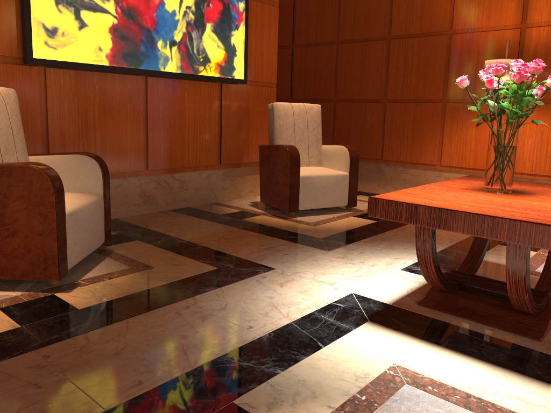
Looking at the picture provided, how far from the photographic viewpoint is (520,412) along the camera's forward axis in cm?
143

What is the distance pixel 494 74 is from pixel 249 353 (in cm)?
159

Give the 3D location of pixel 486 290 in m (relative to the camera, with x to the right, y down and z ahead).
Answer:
(0.99, 0.48, 2.23)

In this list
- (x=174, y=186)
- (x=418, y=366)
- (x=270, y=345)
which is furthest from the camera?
(x=174, y=186)

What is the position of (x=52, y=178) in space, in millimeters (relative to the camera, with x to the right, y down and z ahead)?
(-1036, -43, 2214)

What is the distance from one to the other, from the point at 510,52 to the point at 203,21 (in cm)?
340

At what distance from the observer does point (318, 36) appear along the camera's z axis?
6886 mm

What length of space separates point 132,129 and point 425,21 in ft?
12.9

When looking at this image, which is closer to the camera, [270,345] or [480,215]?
[480,215]

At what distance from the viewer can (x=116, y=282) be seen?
2.39 meters

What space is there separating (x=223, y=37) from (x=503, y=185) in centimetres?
291

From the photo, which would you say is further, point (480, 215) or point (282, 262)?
point (282, 262)

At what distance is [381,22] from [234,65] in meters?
2.73

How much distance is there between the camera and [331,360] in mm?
1699

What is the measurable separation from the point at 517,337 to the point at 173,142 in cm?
300

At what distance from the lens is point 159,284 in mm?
2388

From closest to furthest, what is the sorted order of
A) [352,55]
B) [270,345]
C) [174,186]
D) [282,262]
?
[270,345]
[282,262]
[174,186]
[352,55]

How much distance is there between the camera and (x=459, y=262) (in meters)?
2.90

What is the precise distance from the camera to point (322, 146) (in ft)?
15.1

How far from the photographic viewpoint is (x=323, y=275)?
260 centimetres

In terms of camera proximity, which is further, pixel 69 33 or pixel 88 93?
pixel 88 93

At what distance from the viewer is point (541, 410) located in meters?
1.44

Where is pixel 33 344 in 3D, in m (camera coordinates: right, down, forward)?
(-0.88, 0.58, 1.74)
